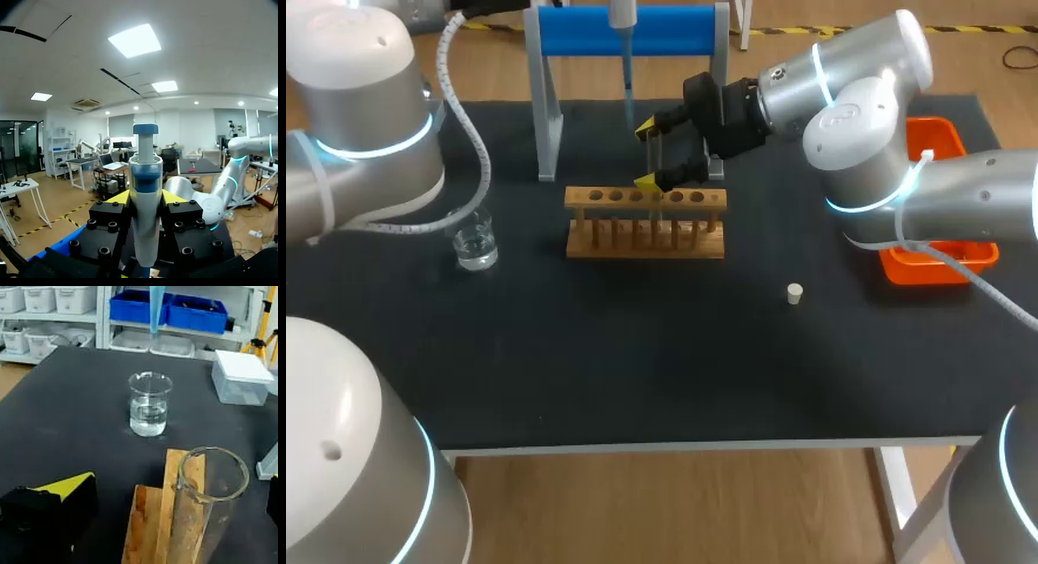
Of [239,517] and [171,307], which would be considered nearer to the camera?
[239,517]

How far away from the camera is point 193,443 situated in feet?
1.231

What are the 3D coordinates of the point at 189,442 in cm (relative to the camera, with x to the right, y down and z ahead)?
(7.9, 2.8, 37.7)

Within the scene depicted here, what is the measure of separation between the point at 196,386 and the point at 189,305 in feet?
5.532

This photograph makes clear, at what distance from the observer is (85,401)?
0.453 meters

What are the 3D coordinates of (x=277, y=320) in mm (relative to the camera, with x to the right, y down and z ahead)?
(1275, -970, 1853)

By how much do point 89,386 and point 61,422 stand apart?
12.3 centimetres

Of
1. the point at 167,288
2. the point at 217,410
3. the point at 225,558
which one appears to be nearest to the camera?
the point at 225,558

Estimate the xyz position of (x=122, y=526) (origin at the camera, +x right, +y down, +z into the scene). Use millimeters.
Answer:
(-22, 117, 264)

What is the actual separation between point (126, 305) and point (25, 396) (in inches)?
51.97

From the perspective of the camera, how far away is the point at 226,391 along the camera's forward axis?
0.451 meters

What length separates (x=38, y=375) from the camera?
52.3cm

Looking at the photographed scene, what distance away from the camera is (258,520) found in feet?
0.853

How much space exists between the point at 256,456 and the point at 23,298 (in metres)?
2.268

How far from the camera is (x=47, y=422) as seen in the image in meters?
0.399

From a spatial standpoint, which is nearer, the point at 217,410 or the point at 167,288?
the point at 217,410

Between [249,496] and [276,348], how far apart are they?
1815 millimetres

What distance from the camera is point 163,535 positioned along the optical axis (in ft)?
0.568

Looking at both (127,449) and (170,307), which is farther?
(170,307)

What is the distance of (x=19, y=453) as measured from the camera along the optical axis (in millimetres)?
339

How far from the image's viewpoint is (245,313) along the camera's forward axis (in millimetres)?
1915

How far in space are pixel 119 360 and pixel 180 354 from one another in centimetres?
141.1

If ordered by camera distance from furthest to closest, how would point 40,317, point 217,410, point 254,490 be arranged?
point 40,317 > point 217,410 > point 254,490
